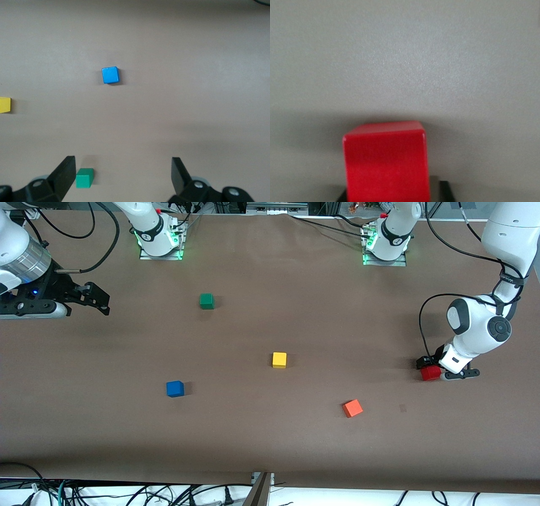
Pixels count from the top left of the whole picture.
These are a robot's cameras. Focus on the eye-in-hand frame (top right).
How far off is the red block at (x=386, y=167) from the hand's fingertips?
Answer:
approx. 62 mm
